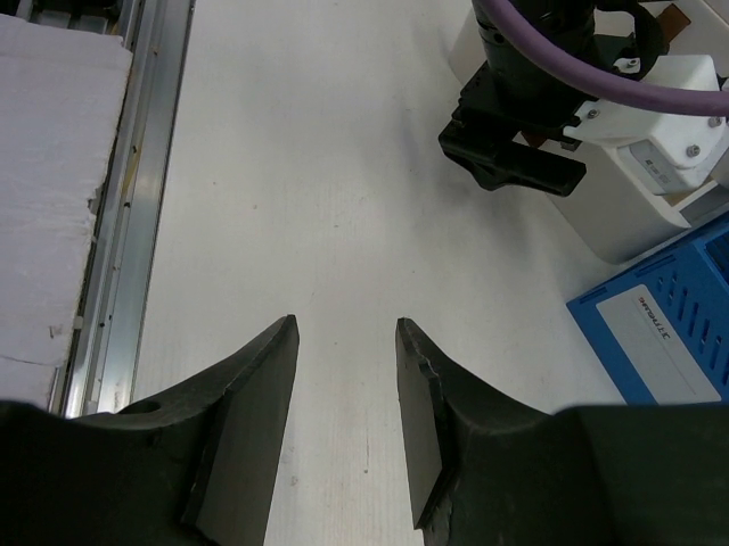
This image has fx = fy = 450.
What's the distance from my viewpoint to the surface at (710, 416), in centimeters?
3.4
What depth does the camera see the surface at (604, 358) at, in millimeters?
359
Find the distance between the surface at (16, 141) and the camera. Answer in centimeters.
33.2
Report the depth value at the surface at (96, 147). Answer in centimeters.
34.3
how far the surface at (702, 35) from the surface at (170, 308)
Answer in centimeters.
42.6
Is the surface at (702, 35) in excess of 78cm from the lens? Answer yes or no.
no
